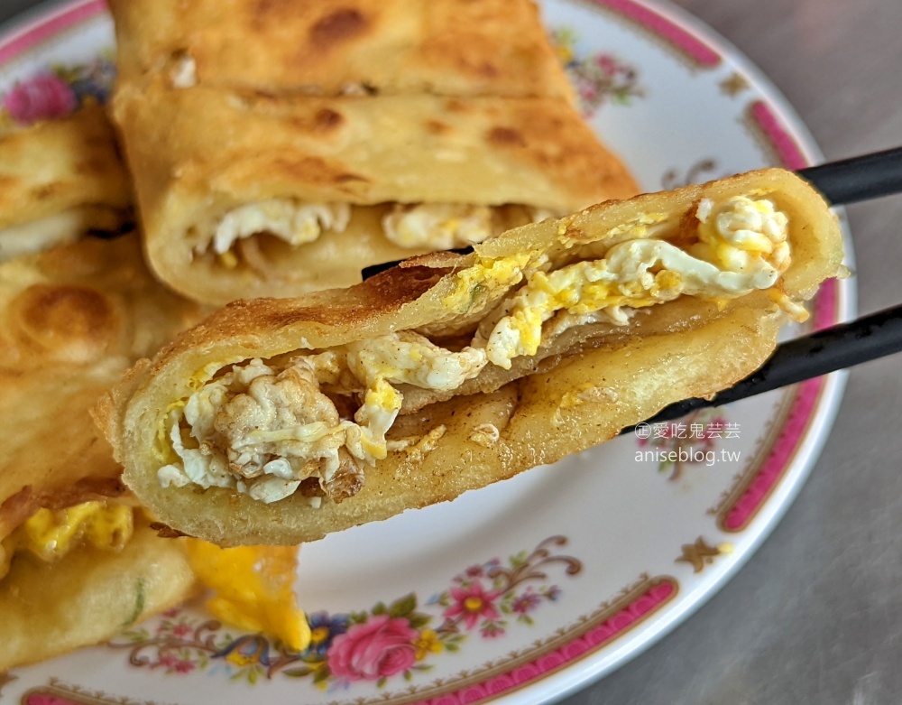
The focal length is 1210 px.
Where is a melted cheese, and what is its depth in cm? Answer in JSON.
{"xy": [253, 589], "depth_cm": 21.3}
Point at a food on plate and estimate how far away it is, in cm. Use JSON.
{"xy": [465, 359], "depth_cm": 15.9}
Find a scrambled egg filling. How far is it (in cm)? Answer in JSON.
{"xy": [325, 386], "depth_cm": 16.4}
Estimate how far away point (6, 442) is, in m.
0.215
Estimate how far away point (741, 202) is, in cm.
15.6
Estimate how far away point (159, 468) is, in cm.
16.0
